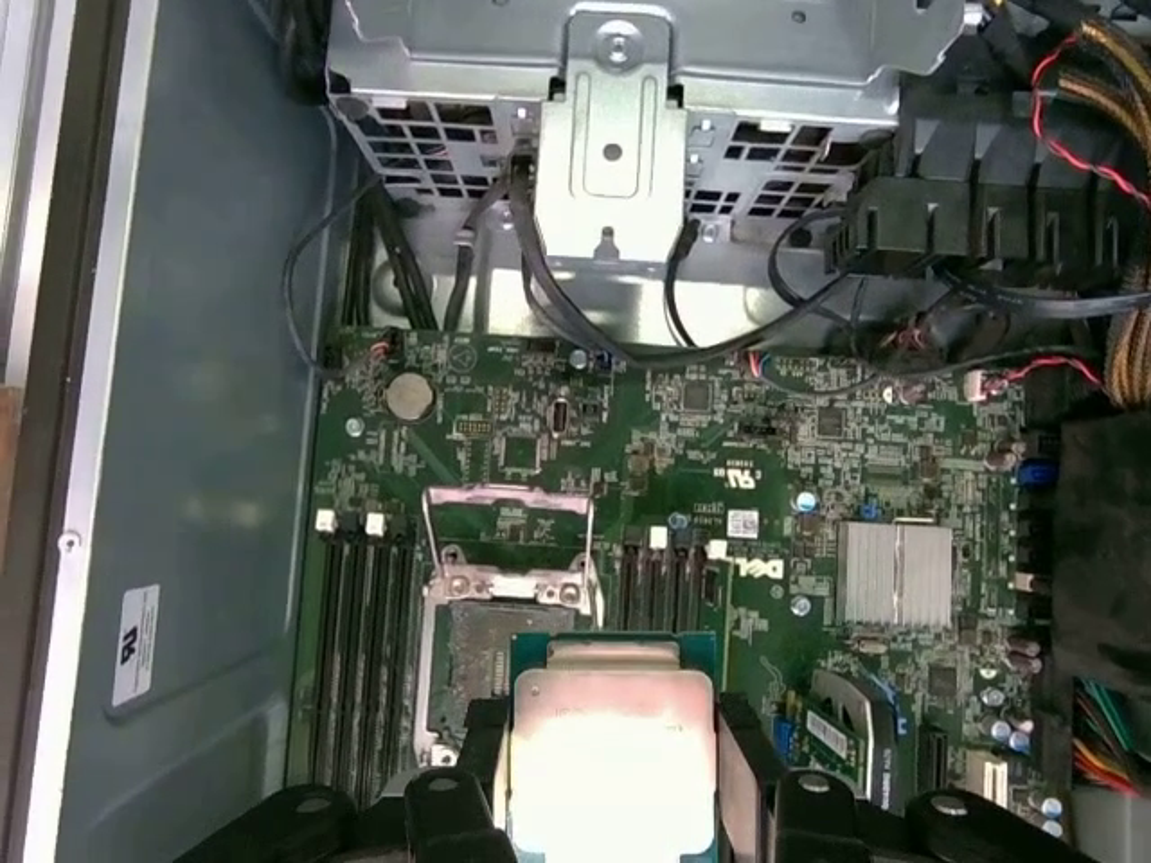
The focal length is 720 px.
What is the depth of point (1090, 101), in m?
0.229
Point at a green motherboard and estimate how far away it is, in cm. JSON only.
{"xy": [833, 534], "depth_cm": 30.2}
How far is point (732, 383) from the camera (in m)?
0.309
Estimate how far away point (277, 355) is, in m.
0.270
